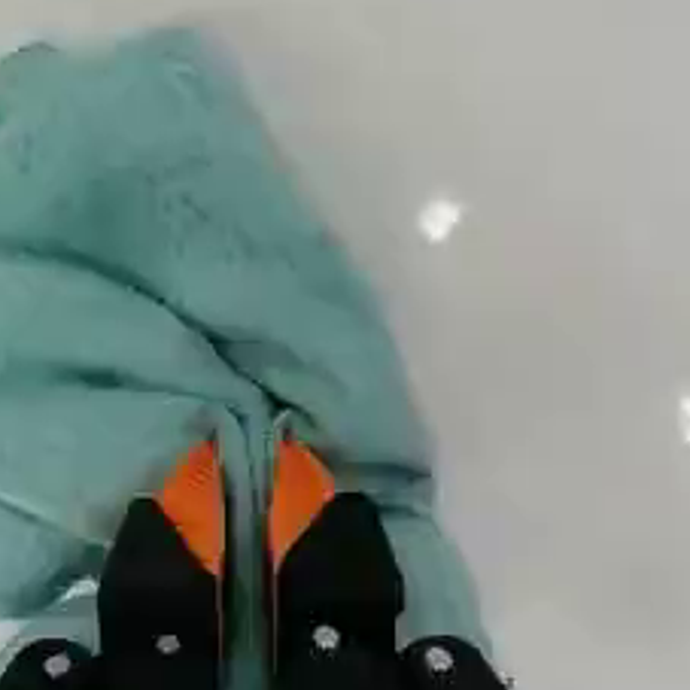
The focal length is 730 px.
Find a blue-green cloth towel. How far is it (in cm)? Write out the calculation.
Position in the image: (107, 287)
Opposite edges: (14, 619), (352, 265)
Span in pixels = √((352 − 14)² + (619 − 265)²) = 489 px
Real span ≈ 12.9 cm
Depth = focal length × real span ÷ span in pixels = 730 × 12.9 ÷ 489 = 19.3 cm
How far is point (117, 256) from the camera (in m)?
0.198
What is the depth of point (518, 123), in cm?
17.7
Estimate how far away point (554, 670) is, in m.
0.216
